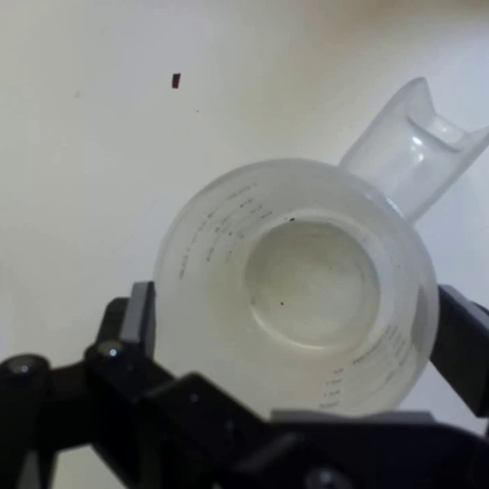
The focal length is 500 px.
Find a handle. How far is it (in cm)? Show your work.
Position in the image: (413, 151)
Opposite edges: (379, 113), (457, 177)
Size in pixels = sqrt((457 - 379)^2 + (177 - 113)^2) = 101 px
Physical size: about 4.2 cm
Distance = focal length * physical size / size in pixels = 500 * 4.2 / 101 = 20.8 cm
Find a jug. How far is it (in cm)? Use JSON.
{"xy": [298, 296], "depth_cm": 22.4}
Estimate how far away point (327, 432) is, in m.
0.09
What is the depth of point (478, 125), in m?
0.21
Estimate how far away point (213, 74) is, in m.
0.24
